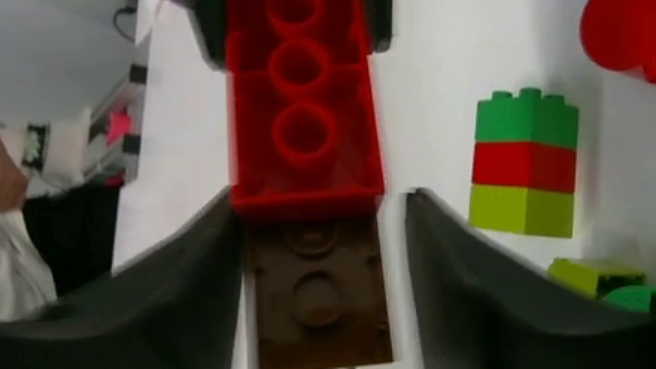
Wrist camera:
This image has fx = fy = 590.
* **the green brick near (540, 117) tip-to-tip length:** 1.7 inches
* **larger camera distance the green lego near (592, 277) or the green brick near (540, 117):** The green brick
* **the green brick near (540, 117)_width:** 0.9 inches
